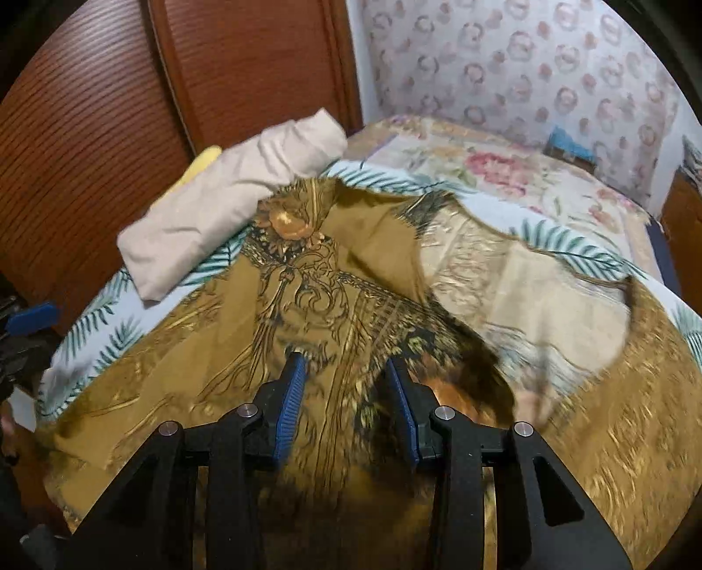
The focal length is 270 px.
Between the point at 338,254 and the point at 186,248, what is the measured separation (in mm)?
125

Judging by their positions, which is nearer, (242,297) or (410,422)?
(410,422)

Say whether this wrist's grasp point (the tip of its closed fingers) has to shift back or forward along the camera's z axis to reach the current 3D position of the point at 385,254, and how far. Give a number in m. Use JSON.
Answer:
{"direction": "forward", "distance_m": 0.044}

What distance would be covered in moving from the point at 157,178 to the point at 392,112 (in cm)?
184.5

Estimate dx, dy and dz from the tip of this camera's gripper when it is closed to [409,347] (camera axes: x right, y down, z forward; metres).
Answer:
(0.033, -0.008, 0.007)

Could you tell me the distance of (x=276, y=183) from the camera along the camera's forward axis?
231mm

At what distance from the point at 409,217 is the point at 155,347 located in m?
0.208

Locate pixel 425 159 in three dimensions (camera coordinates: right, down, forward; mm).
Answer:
(292, -467, 850)

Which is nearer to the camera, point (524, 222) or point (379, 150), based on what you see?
point (524, 222)

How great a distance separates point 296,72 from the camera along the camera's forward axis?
0.743 metres

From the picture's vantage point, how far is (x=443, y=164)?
32.52 inches

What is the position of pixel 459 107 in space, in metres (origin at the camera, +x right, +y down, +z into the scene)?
(0.808, -1.281, 1.438)

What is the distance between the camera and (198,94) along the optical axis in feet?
1.738

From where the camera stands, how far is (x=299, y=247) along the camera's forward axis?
7.47 inches

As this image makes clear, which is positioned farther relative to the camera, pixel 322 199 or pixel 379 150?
pixel 379 150

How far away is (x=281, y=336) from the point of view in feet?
0.490

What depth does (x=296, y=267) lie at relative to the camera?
179 millimetres

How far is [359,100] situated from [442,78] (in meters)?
0.717

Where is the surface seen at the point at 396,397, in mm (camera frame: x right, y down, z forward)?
(19, 38, 91)

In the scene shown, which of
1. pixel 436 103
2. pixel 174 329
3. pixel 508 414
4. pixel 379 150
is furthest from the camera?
pixel 436 103

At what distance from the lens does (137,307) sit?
0.190 meters

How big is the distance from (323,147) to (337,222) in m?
0.117

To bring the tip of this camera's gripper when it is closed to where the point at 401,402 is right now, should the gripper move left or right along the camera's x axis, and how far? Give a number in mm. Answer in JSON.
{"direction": "right", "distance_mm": 18}

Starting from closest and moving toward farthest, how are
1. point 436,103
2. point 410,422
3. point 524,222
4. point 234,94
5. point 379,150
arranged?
1. point 410,422
2. point 524,222
3. point 234,94
4. point 379,150
5. point 436,103

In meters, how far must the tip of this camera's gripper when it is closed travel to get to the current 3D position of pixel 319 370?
0.015

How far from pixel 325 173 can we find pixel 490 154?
0.951 m

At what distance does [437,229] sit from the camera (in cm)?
18.9
